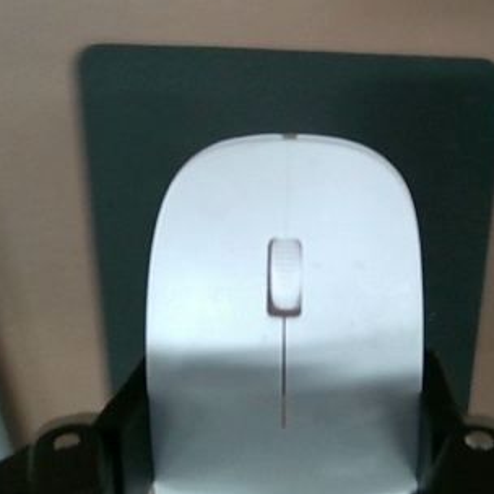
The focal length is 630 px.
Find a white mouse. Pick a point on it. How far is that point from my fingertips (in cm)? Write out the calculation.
Where the fingertips would meet: pixel (290, 401), depth ≈ 16.4 cm
White mouse: pixel (283, 325), depth ≈ 12.4 cm
Ahead = object depth - fingertip depth = 12.4 - 16.4 = -4.0 cm
Right of the fingertips ≈ 0.1 cm
Down from the fingertips ≈ -3.0 cm
Distance = √(ahead² + right² + down²) = √((-4.0)² + 0.1² + (-3.0)²) = 5.0 cm
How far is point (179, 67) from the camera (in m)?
0.238
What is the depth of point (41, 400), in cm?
29.3
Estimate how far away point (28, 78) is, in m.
0.244
